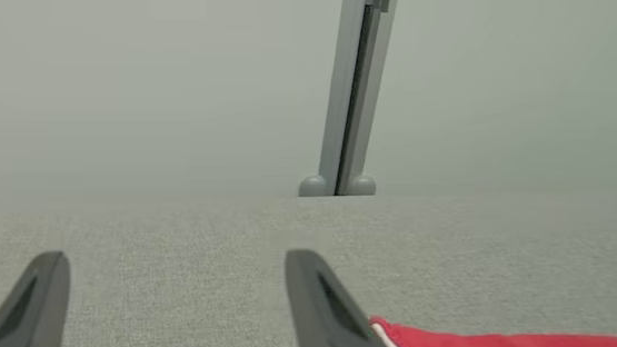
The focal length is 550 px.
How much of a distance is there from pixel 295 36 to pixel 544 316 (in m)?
0.503

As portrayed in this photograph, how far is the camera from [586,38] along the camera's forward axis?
846mm

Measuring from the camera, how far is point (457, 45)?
2.647 ft

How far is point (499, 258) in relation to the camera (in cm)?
40.4

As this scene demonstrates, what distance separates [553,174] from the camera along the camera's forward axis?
93.5 centimetres

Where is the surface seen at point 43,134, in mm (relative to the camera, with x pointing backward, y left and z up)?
(-703, 359, 57)

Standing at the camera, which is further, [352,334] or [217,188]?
[217,188]

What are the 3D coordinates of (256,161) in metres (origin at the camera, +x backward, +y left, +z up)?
(-0.805, 0.076, 0.016)

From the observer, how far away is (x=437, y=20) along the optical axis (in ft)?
2.576

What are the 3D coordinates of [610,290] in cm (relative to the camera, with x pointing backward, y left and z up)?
(-38.1, -18.9, -7.6)

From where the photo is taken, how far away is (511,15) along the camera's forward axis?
0.807 meters

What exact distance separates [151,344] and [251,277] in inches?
3.44

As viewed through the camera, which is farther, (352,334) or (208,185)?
(208,185)

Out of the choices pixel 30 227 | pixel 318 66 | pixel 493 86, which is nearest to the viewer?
pixel 30 227

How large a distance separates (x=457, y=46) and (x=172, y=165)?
41.9 centimetres

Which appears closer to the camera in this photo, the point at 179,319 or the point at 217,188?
the point at 179,319

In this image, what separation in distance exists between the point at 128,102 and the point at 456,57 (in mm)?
449

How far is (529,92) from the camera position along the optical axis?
862 millimetres

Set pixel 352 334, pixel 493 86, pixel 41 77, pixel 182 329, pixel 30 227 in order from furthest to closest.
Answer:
pixel 493 86, pixel 41 77, pixel 30 227, pixel 182 329, pixel 352 334

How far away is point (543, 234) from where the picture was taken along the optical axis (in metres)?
0.452

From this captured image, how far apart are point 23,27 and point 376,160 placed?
20.61 inches

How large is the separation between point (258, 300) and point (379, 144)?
0.548 metres

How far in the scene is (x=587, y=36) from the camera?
2.771 ft
